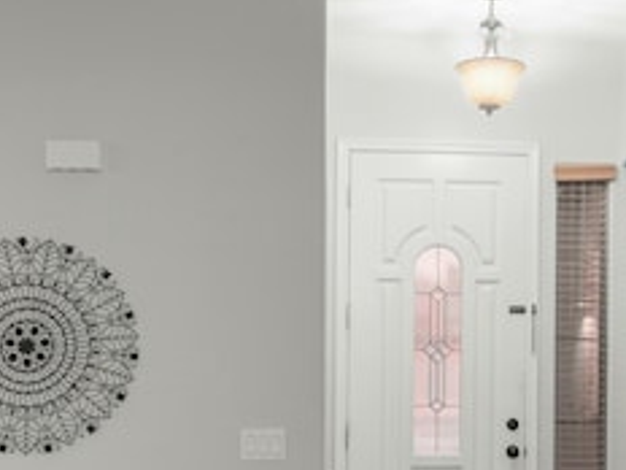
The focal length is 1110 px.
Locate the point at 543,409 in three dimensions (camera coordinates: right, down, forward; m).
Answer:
(1.16, 0.87, 5.46)

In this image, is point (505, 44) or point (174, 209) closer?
point (174, 209)

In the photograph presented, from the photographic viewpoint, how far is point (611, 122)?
5.60 meters

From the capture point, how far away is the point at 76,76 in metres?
3.96

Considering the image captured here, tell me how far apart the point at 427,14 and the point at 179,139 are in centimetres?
182

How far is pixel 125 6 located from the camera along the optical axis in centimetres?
399

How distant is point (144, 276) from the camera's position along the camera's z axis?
12.8ft

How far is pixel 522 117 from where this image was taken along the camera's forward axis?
5604 millimetres

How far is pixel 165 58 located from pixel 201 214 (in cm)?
55

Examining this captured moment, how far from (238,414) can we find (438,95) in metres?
2.36

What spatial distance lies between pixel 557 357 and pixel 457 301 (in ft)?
1.91

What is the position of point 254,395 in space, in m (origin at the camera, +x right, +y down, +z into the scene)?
(-0.20, 0.56, 3.85)

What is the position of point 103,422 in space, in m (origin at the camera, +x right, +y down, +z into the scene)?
(-0.71, 0.64, 3.84)

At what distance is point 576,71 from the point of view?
561cm

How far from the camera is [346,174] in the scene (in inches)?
218

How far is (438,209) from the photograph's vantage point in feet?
18.2

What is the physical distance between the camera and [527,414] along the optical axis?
5451mm

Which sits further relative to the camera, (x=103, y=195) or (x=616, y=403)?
(x=616, y=403)

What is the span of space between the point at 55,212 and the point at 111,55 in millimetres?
571

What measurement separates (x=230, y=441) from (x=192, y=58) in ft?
4.35
